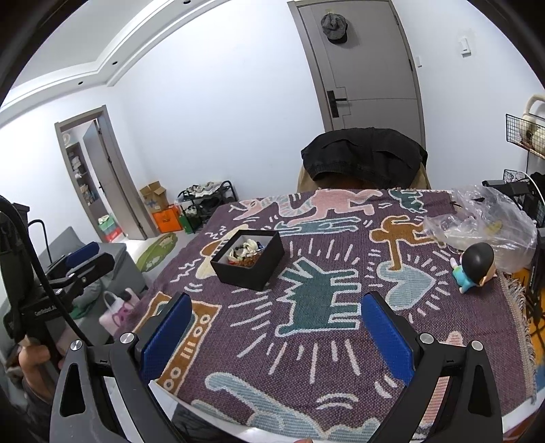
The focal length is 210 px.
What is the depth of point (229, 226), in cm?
64.6
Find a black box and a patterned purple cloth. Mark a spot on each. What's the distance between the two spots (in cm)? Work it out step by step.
Black box: at (254, 277), depth ≈ 36.8 cm
Patterned purple cloth: at (286, 359), depth ≈ 25.9 cm
Gap in the image plane ≈ 11.2 cm
Depth gap = 36.8 - 25.9 = 10.9 cm
Straight-line distance = √(gap in the image plane² + depth gap²) = √(11.2² + 10.9²) = 15.6 cm
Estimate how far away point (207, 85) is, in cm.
155.0
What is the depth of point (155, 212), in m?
2.507
